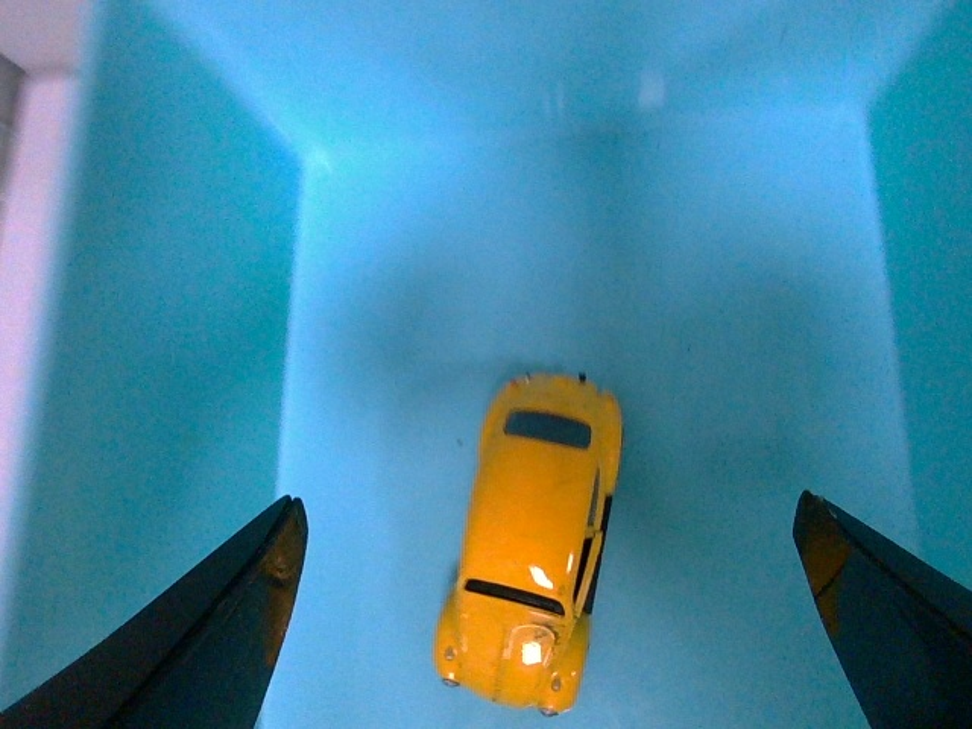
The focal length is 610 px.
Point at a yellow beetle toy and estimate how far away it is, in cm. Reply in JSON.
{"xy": [533, 539], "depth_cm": 17.2}
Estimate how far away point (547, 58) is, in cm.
20.1
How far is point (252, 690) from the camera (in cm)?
8.5
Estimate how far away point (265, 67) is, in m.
0.208
